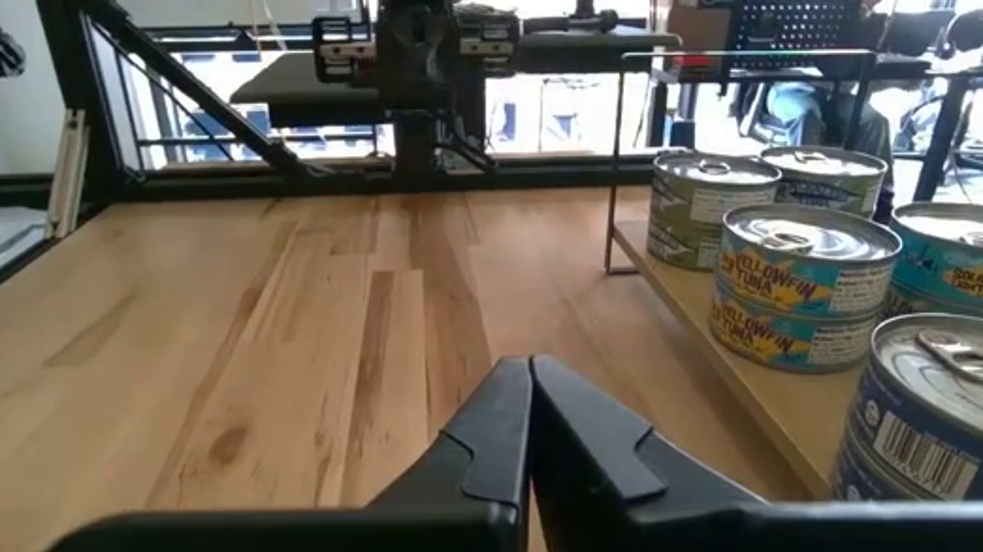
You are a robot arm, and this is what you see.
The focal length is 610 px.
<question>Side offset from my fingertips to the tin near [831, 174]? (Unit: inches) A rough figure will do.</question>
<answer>right by 9 in</answer>
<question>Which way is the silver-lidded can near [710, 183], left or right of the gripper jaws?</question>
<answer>right</answer>
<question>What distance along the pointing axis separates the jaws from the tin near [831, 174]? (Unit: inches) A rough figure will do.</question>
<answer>13 in</answer>
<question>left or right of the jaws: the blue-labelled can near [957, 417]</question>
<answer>right</answer>
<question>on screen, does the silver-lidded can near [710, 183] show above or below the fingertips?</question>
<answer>above</answer>
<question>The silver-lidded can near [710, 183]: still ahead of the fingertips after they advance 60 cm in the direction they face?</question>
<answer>no</answer>
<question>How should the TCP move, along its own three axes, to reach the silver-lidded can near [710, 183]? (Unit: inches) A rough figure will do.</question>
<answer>right by 6 in, down by 1 in, forward by 12 in</answer>
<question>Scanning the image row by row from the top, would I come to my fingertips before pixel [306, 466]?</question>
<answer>yes</answer>
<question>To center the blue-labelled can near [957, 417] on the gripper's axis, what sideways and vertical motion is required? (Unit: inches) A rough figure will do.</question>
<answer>right by 5 in, down by 2 in</answer>
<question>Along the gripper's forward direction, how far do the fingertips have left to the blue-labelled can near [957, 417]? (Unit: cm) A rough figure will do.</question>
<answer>6 cm</answer>
